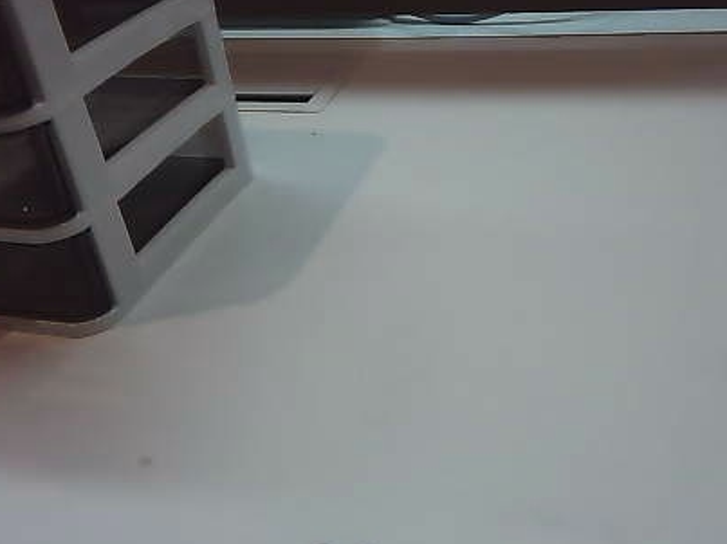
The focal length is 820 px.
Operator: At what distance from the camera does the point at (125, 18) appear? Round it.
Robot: 0.38 metres
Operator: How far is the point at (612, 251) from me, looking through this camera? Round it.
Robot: 0.39 metres
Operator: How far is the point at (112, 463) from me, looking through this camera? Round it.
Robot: 0.32 metres
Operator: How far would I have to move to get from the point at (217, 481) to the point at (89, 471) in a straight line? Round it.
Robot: 0.05 metres
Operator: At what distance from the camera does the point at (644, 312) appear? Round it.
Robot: 0.35 metres
